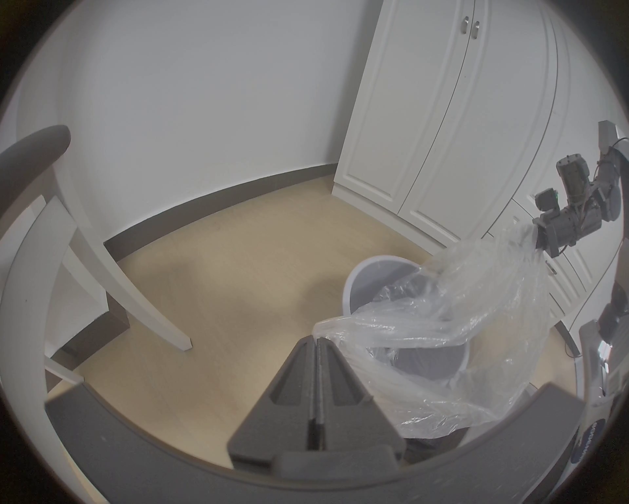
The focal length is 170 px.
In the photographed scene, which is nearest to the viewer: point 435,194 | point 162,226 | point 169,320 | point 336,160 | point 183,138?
point 169,320

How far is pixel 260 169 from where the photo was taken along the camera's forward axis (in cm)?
72.8

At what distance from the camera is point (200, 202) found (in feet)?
1.888

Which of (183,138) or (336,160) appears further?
(336,160)

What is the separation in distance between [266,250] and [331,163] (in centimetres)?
92.0

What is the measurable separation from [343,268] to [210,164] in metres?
0.621

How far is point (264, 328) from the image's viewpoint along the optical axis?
0.389 metres

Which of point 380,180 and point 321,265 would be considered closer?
point 321,265

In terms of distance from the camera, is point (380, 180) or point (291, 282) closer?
point (291, 282)

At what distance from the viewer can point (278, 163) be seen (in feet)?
2.602

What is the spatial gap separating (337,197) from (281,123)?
0.506 metres

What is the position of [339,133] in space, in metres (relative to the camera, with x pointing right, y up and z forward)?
(0.177, 0.815, 1.009)

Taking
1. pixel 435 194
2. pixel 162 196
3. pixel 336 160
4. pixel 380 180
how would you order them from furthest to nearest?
pixel 336 160 → pixel 380 180 → pixel 435 194 → pixel 162 196

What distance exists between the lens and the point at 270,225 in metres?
0.670

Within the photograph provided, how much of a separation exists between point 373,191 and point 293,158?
462 millimetres

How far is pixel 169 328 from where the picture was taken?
23.6cm

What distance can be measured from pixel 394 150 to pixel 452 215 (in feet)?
1.275

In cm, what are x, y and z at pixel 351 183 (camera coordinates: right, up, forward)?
(20.5, 37.1, 86.0)

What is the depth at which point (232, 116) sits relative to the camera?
468mm

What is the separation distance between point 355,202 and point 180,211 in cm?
84.3

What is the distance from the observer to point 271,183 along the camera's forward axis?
0.831 m

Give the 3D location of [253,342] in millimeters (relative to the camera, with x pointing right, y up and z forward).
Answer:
(-142, -210, 360)

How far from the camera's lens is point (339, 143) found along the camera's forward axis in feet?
3.542
